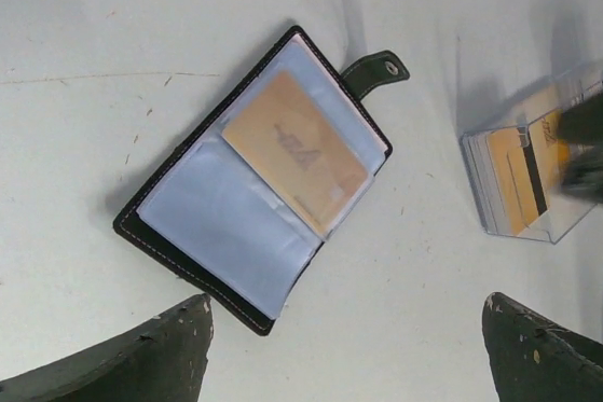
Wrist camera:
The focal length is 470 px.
Q1. Before I go further, how long is the card holder located at (237, 209)?
A1. Around 15.3 cm.

Q2. To pick up the card holder located at (237, 209), how wide is it across?
A2. Around 10.0 cm.

Q3. I'm wondering how far the card holder located at (237, 209) is from the orange credit card located at (282, 136).
A3. Around 5.0 cm.

Q4. How long would the orange credit card located at (282, 136) be if I held it up to a ruler?
A4. Around 8.5 cm.

Q5. Compute the depth of the card holder located at (237, 209) in camera coordinates.
A5. Around 25.8 cm.

